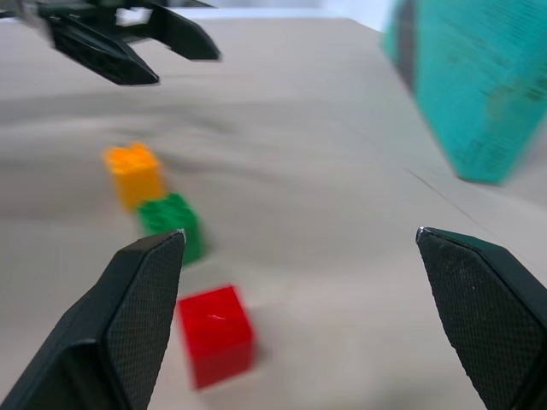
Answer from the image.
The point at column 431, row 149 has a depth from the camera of 34.7 cm.
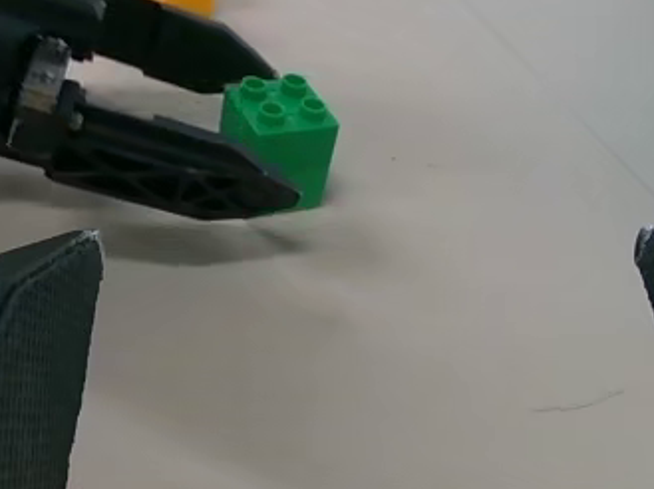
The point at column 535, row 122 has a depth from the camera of 36.4 cm.
